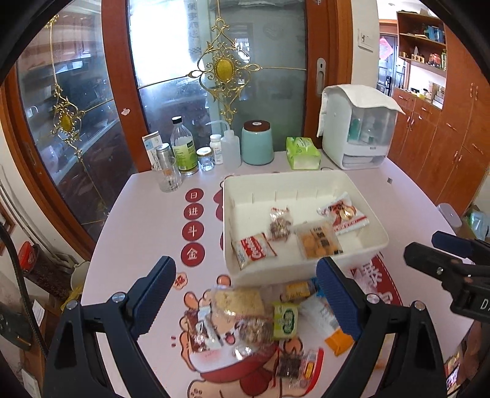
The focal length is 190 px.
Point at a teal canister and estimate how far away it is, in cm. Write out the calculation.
Position in the image: (257, 151)
Edge pixels: (241, 143), (272, 142)
Span in pixels = sqrt((272 - 241)^2 + (143 - 142)^2) = 31 px
Actual span ≈ 10.2 cm
Distance = focal length * actual span / span in pixels = 190 * 10.2 / 31 = 62.5 cm
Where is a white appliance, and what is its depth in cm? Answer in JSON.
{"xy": [358, 116], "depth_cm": 47.3}
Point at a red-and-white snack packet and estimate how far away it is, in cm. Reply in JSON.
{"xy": [346, 217], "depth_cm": 37.1}
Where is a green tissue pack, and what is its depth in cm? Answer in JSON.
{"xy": [303, 155], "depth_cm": 56.9}
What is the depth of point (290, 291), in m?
0.306
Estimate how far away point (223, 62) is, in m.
0.474
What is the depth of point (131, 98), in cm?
47.4
